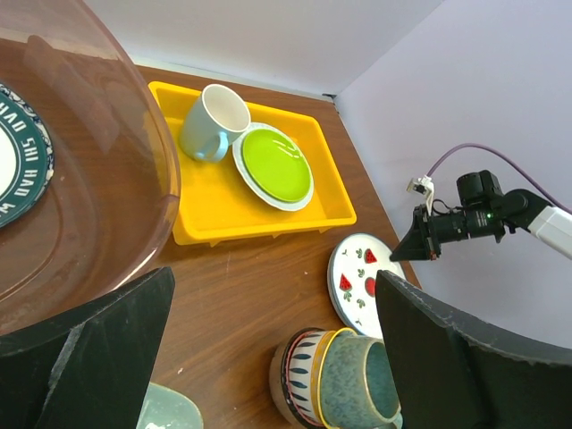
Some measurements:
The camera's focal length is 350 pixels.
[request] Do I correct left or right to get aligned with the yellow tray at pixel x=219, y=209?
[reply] Left, judging by the image.
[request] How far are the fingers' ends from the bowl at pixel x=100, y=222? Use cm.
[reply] Looks like 36.0 cm.
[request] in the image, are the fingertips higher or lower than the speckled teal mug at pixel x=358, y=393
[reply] In the image, the fingertips appear higher than the speckled teal mug at pixel x=358, y=393.
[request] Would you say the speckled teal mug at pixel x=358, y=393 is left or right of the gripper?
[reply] The answer is right.
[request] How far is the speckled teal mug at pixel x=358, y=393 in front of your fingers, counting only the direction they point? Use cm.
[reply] Looks like 2.7 cm.
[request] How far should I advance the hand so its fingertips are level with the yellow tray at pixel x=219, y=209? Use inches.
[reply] Around 11.7 in to go.
